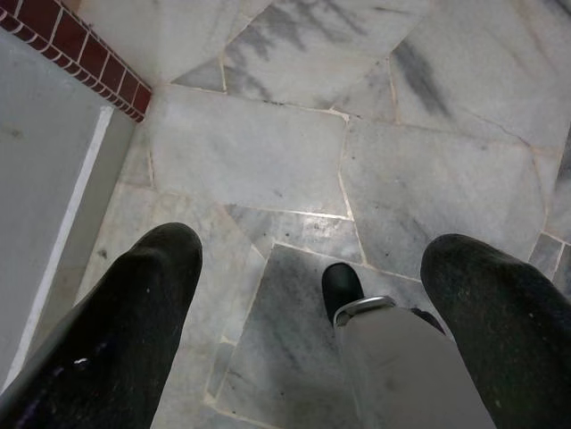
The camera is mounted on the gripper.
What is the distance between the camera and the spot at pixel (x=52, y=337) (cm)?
6 centimeters
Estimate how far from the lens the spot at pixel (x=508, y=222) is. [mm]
660 millimeters
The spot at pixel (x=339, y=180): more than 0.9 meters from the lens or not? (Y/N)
N
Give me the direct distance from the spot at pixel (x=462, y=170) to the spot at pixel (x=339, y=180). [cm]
23 centimeters
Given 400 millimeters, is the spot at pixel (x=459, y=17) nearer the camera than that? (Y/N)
N
